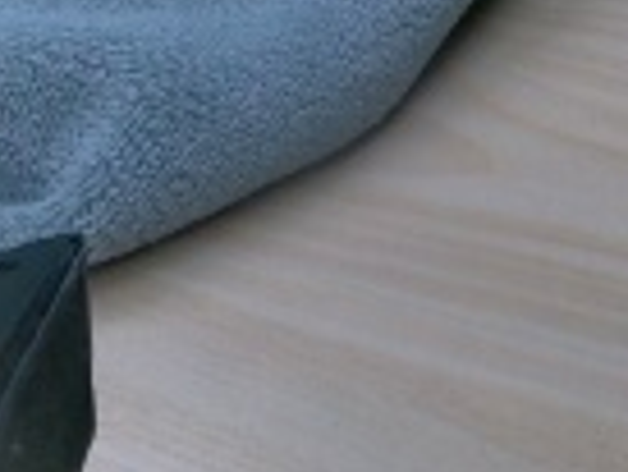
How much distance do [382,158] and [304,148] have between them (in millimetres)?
18

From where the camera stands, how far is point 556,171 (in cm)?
20.3

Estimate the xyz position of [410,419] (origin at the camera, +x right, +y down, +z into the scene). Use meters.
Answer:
(0.016, 0.031, 0.168)

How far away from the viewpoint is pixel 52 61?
0.191m

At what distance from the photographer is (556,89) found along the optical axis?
21.9 centimetres

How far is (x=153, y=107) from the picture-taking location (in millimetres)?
191

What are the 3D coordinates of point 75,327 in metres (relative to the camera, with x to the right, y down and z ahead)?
(-0.023, 0.009, 0.093)

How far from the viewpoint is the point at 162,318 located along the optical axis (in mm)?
190

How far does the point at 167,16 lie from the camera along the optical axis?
211 mm

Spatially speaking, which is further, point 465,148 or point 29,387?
point 465,148

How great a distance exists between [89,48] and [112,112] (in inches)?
0.54

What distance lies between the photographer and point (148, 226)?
0.639ft

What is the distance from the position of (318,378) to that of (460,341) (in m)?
0.026

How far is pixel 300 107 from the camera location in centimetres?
20.0

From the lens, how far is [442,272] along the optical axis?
0.189 metres

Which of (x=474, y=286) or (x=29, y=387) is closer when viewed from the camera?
(x=29, y=387)

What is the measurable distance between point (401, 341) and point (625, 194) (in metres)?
0.055

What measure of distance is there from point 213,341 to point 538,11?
11.7 cm

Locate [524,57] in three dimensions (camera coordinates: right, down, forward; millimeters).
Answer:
(48, -41, 228)

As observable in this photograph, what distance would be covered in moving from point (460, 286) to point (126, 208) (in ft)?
0.215

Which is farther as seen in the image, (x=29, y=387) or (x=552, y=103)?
(x=552, y=103)
